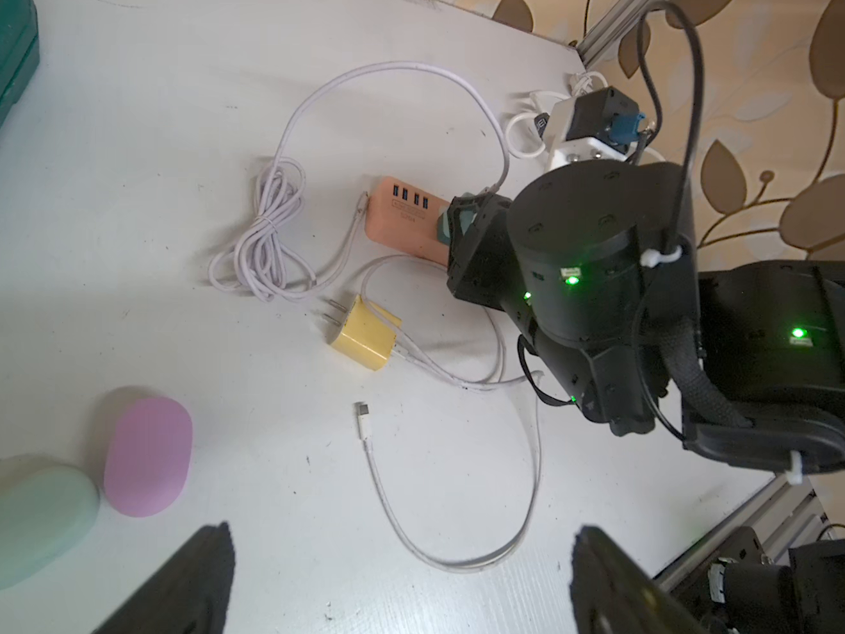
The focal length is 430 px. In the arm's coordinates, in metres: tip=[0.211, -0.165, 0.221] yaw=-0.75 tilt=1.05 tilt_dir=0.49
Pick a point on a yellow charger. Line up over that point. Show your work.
Yellow charger: pixel (364, 334)
Going straight down, the gripper lands at: (227, 552)
Offset right in the picture ~ 0.068 m
Offset up in the picture ~ 0.136 m
Picture right, in the arm's axes = (cos(yaw), sin(yaw)) = (cos(-0.75), sin(-0.75)) = (0.732, -0.682)
Picture up, in the arm's axes = (-sin(yaw), cos(yaw)) = (0.682, 0.732)
Move = offset right * picture right + offset up * picture up = 0.068 * (0.732, -0.682) + 0.136 * (0.682, 0.732) = (0.143, 0.053) m
New position = tip + move = (0.211, -0.165) + (0.143, 0.053) = (0.354, -0.112) m
Distance to move = sqrt(0.143**2 + 0.053**2) = 0.153 m
Lined up before moving (within 0.02 m)? 0.153 >= 0.02, so no
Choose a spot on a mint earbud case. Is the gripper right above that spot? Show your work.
Mint earbud case: pixel (22, 524)
Going straight down, the gripper lands at: (227, 552)
Offset right in the picture ~ -0.098 m
Offset up in the picture ~ 0.011 m
Picture right, in the arm's axes = (cos(yaw), sin(yaw)) = (cos(-0.75), sin(-0.75)) = (0.732, -0.682)
Picture up, in the arm's axes = (-sin(yaw), cos(yaw)) = (0.682, 0.732)
Move = offset right * picture right + offset up * picture up = -0.098 * (0.732, -0.682) + 0.011 * (0.682, 0.732) = (-0.064, 0.075) m
New position = tip + move = (0.211, -0.165) + (-0.064, 0.075) = (0.147, -0.090) m
Distance to move = sqrt((-0.064)**2 + 0.075**2) = 0.099 m
Lined up (within 0.02 m)? 0.099 >= 0.02, so no
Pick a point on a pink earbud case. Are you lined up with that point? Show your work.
Pink earbud case: pixel (148, 455)
Going straight down, the gripper lands at: (227, 552)
Offset right in the picture ~ -0.054 m
Offset up in the picture ~ 0.044 m
Picture right, in the arm's axes = (cos(yaw), sin(yaw)) = (cos(-0.75), sin(-0.75)) = (0.732, -0.682)
Picture up, in the arm's axes = (-sin(yaw), cos(yaw)) = (0.682, 0.732)
Move = offset right * picture right + offset up * picture up = -0.054 * (0.732, -0.682) + 0.044 * (0.682, 0.732) = (-0.010, 0.069) m
New position = tip + move = (0.211, -0.165) + (-0.010, 0.069) = (0.201, -0.096) m
Distance to move = sqrt((-0.010)**2 + 0.069**2) = 0.070 m
Lined up (within 0.02 m)? 0.070 >= 0.02, so no
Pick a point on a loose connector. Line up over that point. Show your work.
Loose connector: pixel (362, 413)
Going straight down, the gripper lands at: (227, 552)
Offset right in the picture ~ 0.079 m
Offset up in the picture ~ 0.086 m
Picture right, in the arm's axes = (cos(yaw), sin(yaw)) = (cos(-0.75), sin(-0.75)) = (0.732, -0.682)
Picture up, in the arm's axes = (-sin(yaw), cos(yaw)) = (0.682, 0.732)
Move = offset right * picture right + offset up * picture up = 0.079 * (0.732, -0.682) + 0.086 * (0.682, 0.732) = (0.116, 0.009) m
New position = tip + move = (0.211, -0.165) + (0.116, 0.009) = (0.327, -0.156) m
Distance to move = sqrt(0.116**2 + 0.009**2) = 0.116 m
Lined up before moving (within 0.02 m)? 0.116 >= 0.02, so no
